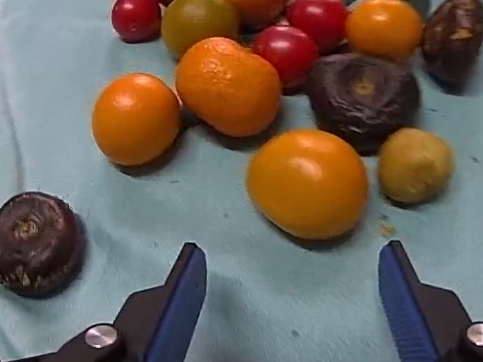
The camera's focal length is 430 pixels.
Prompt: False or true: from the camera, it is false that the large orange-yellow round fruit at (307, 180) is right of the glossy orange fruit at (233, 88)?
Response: false

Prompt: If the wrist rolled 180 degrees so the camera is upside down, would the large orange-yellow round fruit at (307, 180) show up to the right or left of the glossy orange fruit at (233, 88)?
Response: left

